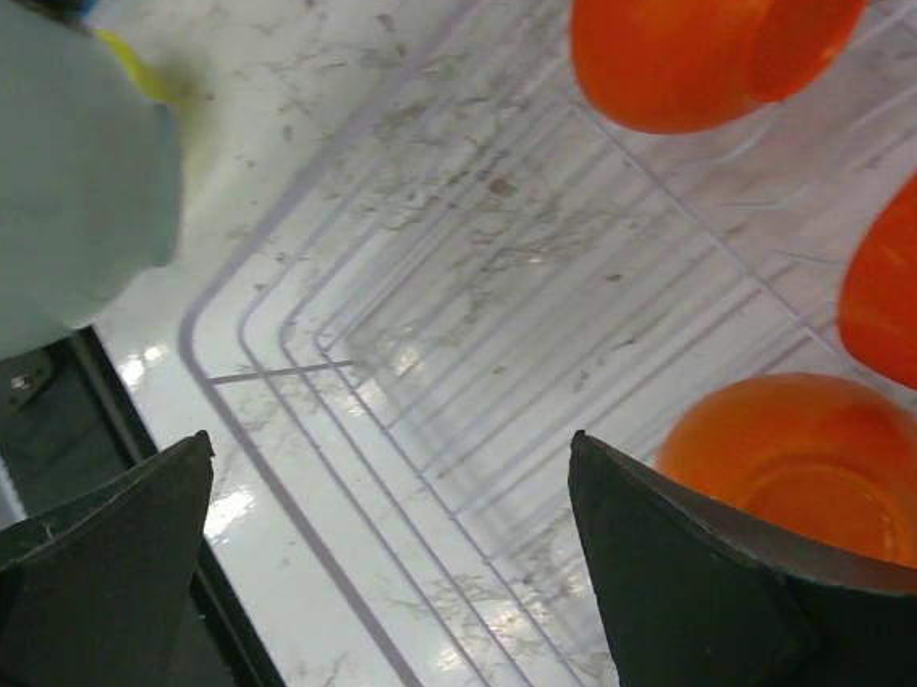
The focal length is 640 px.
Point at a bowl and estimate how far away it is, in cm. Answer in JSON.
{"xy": [675, 54], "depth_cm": 22.3}
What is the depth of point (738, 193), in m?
0.306
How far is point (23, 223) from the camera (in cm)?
15.4
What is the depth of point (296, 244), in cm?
41.2
